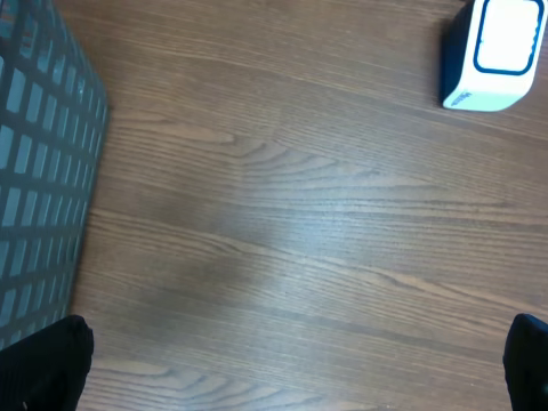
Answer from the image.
Query: Point (481, 156) or point (43, 97), which one's closer?
Result: point (43, 97)
Query: From the camera's viewpoint, is point (65, 158) closer in than point (461, 151)?
Result: yep
Query: Estimate how far point (168, 270) lies from point (65, 158) in the physical scene. Use cm. Digits only.
Result: 17.4
Query: How far back from the lens is point (405, 277)? Use cm. Digits only.
Result: 45.7
Query: Where along the depth axis is point (460, 101), counting from the camera? Use cm. Digits only.
Result: 45.0
Query: What's the z-distance of point (168, 270) from the camera? Use cm. Digits only.
Result: 44.1
